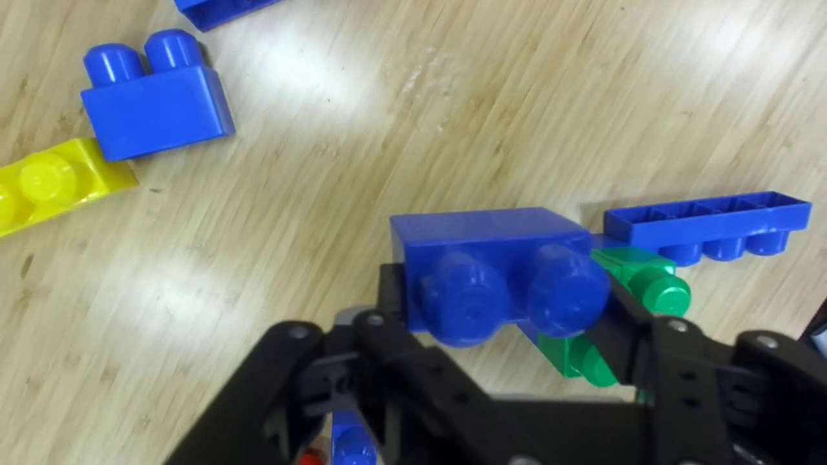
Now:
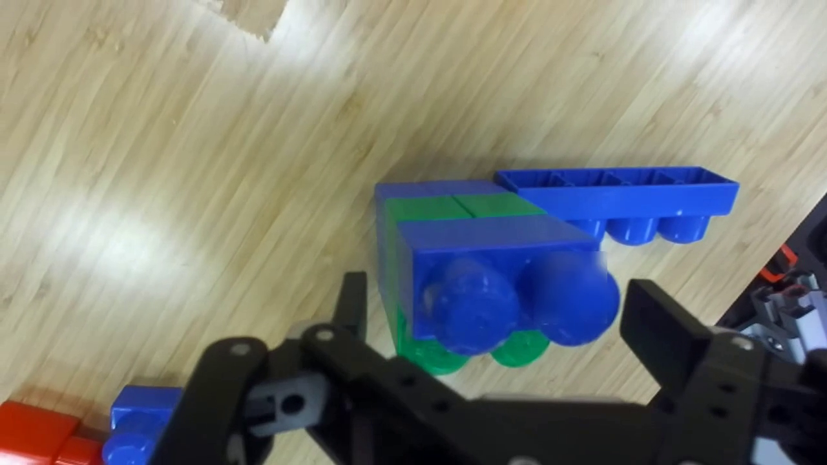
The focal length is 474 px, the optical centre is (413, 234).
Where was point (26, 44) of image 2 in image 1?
[275, 158]
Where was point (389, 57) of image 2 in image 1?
[527, 135]
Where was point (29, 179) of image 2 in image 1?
[273, 254]
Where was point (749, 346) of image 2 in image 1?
on the gripper
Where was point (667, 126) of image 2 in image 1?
[748, 161]
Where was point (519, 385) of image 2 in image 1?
hidden
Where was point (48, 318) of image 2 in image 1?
hidden
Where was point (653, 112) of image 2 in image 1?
[735, 151]
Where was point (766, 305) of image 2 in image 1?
out of view
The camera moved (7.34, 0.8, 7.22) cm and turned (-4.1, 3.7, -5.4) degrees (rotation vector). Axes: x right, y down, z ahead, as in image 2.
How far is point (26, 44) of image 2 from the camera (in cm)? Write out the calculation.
Match in image 1: (275, 158)
Lens distortion: small
Corrected for the turn = (275, 158) rotated by (4.1, -3.7, 5.4) degrees = (248, 106)
Parallax in x = 248 − 26 = 222 px
Pixels from centre = 248 − 413 = -165 px
Depth = (focal length × move right − pixels from centre × move ahead) / parallax = (474 × 7.34 − (-165) × 7.22) / 222 = (3479.16 − (-1191.3)) / 222 = 4670.46 / 222 = 21.0 cm
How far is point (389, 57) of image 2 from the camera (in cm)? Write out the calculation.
Match in image 1: (527, 135)
Lens distortion: small
Corrected for the turn = (527, 135) rotated by (4.1, -3.7, 5.4) degrees = (507, 111)
Parallax in x = 507 − 389 = 118 px
Pixels from centre = 507 − 413 = 94 px
Depth = (focal length × move right − pixels from centre × move ahead) / parallax = (474 × 7.34 − 94 × 7.22) / 118 = (3479.16 − 678.68) / 118 = 2800.48 / 118 = 23.7 cm
